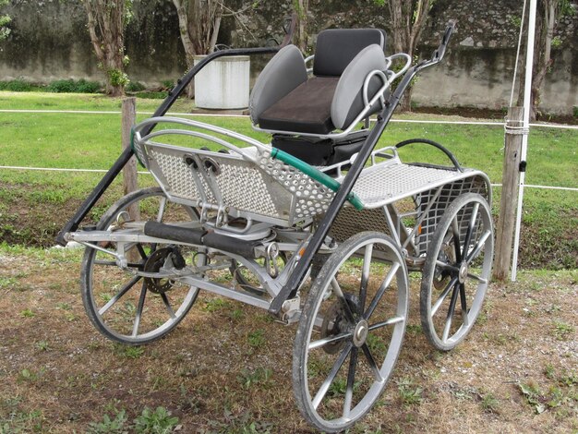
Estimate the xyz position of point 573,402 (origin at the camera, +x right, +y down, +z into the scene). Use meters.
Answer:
(1.32, 0.86, 3.23)

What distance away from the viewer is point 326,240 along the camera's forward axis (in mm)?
3217

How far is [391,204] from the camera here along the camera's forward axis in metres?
3.37

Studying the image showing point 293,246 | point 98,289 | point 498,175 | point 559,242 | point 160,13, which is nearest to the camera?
point 293,246

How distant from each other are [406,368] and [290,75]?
1585 mm

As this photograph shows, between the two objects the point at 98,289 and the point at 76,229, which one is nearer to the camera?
the point at 76,229

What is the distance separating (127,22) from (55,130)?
4699mm

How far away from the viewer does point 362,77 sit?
10.3 feet

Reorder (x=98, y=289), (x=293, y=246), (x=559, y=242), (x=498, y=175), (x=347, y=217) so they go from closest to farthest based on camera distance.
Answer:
(x=293, y=246)
(x=347, y=217)
(x=98, y=289)
(x=559, y=242)
(x=498, y=175)

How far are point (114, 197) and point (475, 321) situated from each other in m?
3.92

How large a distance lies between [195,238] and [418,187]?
1.05 m

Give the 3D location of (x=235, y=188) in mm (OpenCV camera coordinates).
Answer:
(-216, -114, 2816)

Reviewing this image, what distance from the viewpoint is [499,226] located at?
185 inches

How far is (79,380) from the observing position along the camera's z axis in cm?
327

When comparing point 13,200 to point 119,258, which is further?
point 13,200

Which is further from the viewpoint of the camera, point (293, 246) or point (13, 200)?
point (13, 200)

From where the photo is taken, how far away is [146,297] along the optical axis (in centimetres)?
427

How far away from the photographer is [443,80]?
1190 cm

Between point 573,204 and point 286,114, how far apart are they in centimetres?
439

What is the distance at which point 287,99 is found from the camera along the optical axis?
342cm

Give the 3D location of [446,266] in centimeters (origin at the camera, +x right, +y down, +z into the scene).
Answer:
(81, 25, 355)

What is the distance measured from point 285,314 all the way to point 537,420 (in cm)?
134

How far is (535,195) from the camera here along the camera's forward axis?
6898 millimetres
